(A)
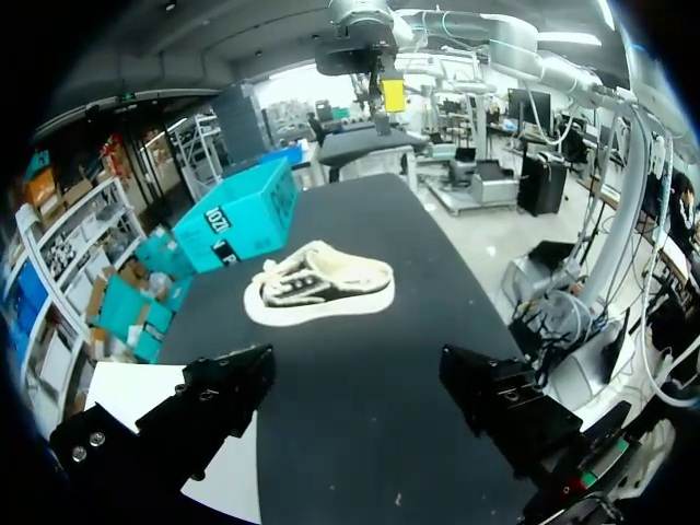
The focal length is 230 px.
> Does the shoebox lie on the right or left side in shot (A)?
Left
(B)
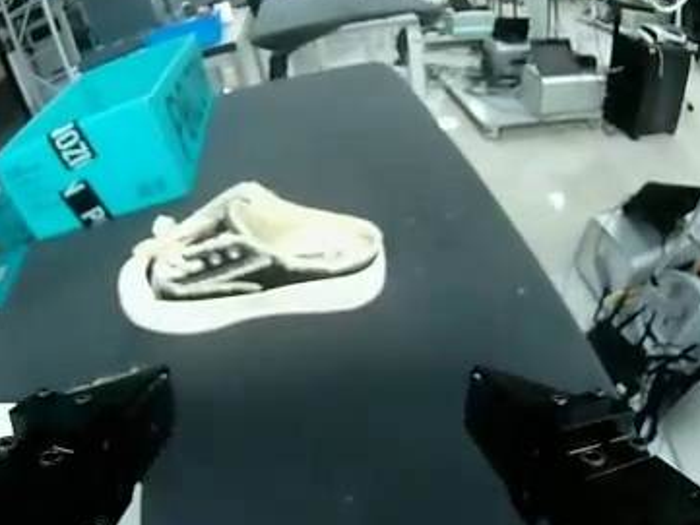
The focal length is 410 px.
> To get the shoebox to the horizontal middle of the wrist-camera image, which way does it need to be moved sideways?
Right
